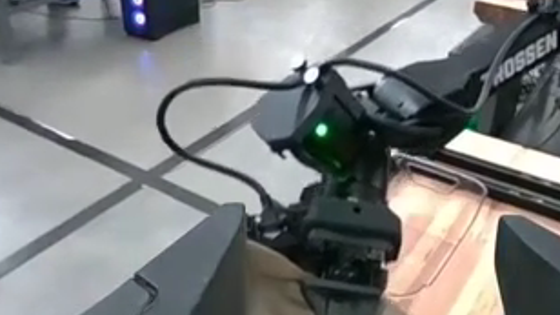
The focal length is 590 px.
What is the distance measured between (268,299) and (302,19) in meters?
3.802

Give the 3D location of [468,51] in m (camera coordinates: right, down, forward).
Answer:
(0.174, -0.098, 0.526)

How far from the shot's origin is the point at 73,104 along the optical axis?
3057 millimetres

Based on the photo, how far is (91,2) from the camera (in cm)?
427.4

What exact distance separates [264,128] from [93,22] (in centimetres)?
384.2

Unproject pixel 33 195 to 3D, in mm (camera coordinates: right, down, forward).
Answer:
(-945, 146, 2411)

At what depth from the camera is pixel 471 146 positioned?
102.6 cm

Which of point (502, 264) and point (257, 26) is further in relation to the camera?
point (257, 26)

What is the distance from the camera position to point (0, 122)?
2899 millimetres

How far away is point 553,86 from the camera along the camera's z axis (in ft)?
9.024

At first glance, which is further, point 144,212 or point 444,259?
point 144,212

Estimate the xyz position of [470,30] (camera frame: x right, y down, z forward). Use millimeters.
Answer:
(1329, -890, 3968)

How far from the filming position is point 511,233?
0.097m

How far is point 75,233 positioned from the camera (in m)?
2.206

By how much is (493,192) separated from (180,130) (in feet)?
6.888

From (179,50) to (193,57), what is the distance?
159 mm

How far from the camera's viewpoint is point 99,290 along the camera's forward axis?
196.1 cm

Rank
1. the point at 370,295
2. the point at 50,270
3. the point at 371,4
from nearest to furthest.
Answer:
1. the point at 370,295
2. the point at 50,270
3. the point at 371,4

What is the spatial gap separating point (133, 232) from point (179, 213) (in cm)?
17.7

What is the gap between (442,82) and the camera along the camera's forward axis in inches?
19.59

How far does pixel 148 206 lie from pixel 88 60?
1511 mm

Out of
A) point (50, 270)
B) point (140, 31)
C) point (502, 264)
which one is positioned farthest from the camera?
point (140, 31)

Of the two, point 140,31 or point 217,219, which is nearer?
point 217,219
